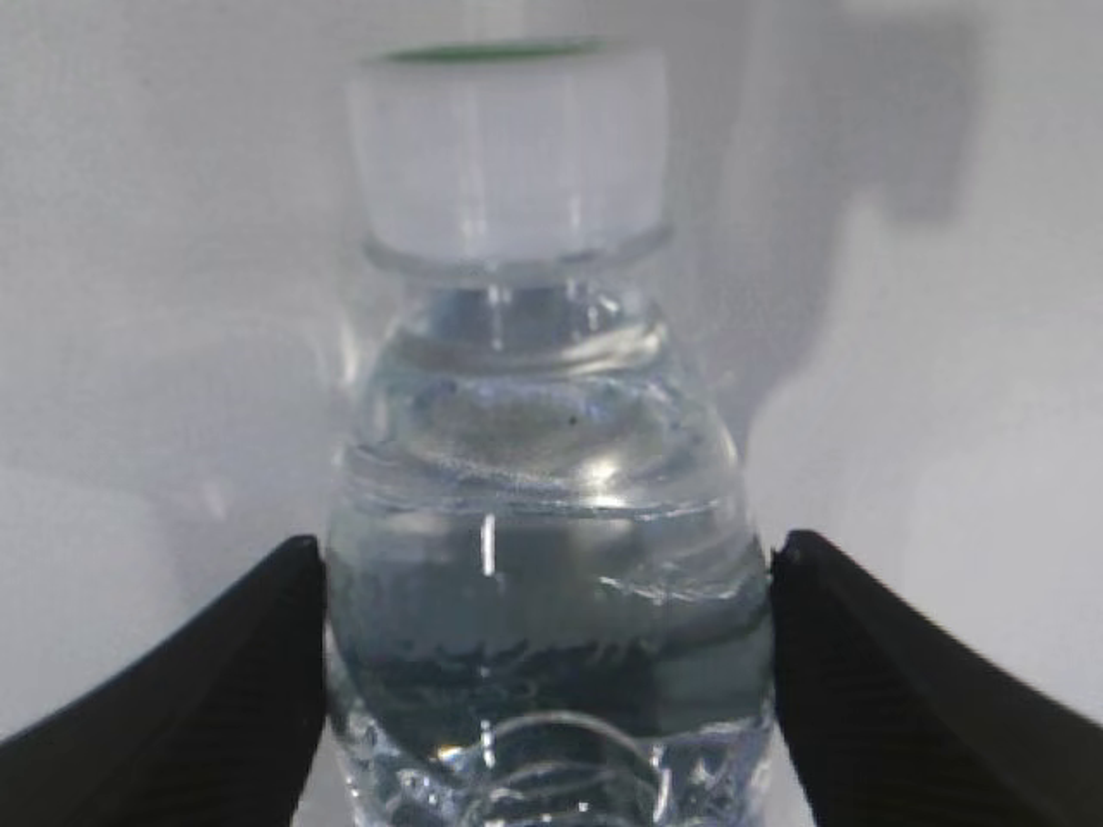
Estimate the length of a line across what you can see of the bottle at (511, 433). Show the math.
Actual size ≈ 6.0 cm
Edges: (352, 435), (726, 432)
Apparent size = √((726 - 352)² + (435 - 432)²) = 374 px
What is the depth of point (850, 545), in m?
0.153
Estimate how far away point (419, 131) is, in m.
0.114
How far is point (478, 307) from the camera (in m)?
0.123
